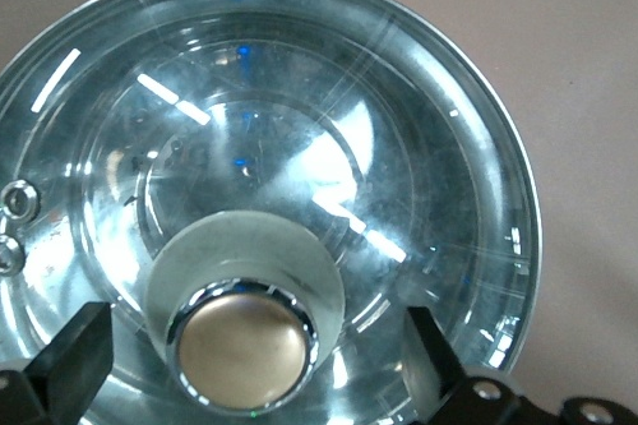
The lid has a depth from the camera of 19.3 centimeters.
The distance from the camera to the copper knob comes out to 14.0 centimeters.
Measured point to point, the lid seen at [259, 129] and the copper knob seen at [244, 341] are 8.1 centimeters apart.
